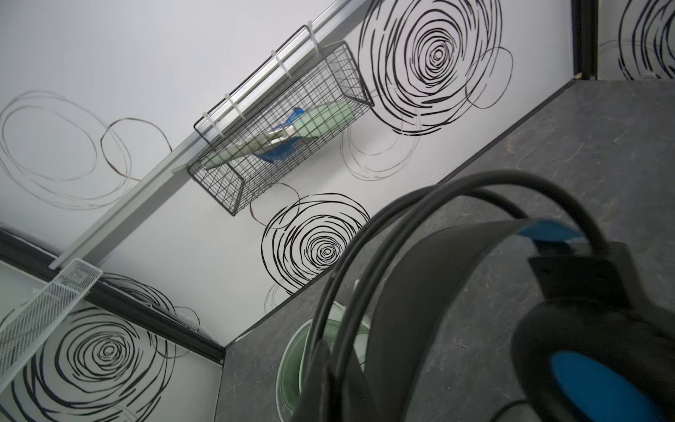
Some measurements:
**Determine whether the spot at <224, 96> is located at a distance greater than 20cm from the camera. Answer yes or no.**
yes

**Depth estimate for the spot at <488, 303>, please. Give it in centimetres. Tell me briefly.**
Roughly 36.5cm.

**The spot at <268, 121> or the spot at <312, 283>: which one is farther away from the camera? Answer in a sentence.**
It's the spot at <312, 283>.

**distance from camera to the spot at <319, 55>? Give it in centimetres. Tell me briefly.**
Looks like 42.5cm.

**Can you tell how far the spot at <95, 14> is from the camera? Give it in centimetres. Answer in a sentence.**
It's about 36.2cm away.

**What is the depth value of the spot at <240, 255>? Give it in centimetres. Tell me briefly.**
61.9cm from the camera.

